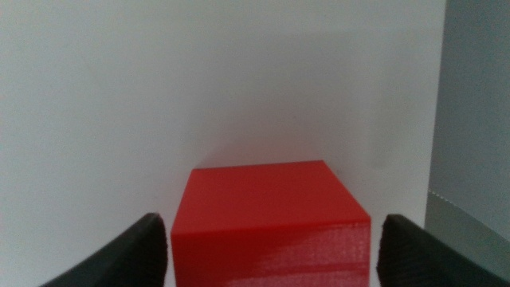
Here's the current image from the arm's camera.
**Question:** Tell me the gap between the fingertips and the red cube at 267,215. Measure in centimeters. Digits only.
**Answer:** 2.5

